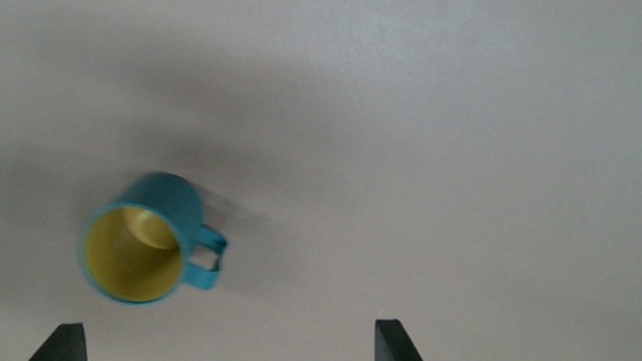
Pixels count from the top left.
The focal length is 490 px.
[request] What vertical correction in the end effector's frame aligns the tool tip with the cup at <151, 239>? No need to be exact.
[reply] 6 centimeters down.
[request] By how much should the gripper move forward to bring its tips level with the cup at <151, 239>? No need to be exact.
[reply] 29 centimeters.
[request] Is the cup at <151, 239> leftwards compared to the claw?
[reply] Yes.
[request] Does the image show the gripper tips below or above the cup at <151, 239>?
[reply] Below.
